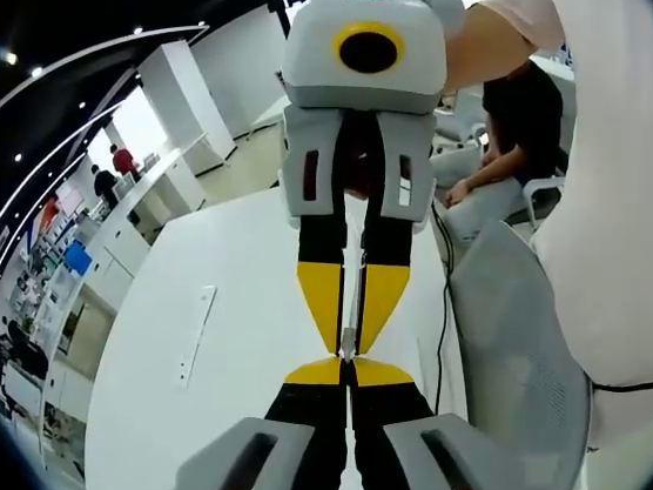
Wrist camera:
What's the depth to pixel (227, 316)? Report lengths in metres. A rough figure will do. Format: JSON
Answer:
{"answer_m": 0.56}
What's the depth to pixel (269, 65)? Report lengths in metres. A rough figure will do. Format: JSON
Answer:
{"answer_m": 3.50}
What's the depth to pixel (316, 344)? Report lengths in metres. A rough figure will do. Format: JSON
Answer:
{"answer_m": 0.44}
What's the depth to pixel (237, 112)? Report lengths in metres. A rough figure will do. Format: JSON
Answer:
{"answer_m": 4.19}
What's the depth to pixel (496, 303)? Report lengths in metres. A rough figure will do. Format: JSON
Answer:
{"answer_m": 0.30}
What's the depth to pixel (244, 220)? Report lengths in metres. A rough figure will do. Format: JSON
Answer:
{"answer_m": 0.83}
